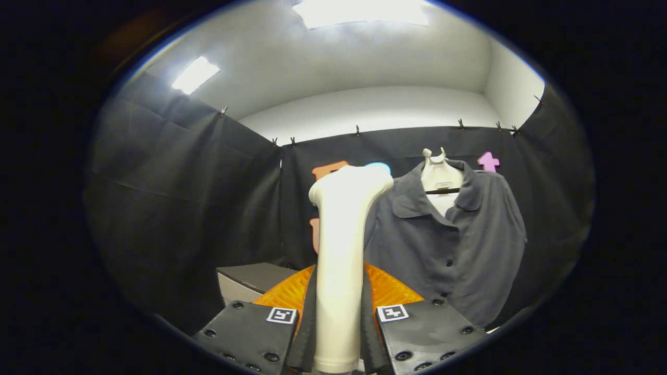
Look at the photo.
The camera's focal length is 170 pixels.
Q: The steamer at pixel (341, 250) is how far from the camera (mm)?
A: Maybe 118 millimetres.
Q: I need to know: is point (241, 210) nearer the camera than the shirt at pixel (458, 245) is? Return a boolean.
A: False
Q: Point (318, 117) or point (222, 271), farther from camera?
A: The more distant is point (318, 117).
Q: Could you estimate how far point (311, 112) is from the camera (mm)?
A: It's roughly 2139 millimetres from the lens.
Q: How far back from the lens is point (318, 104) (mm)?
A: It's 2161 millimetres away.
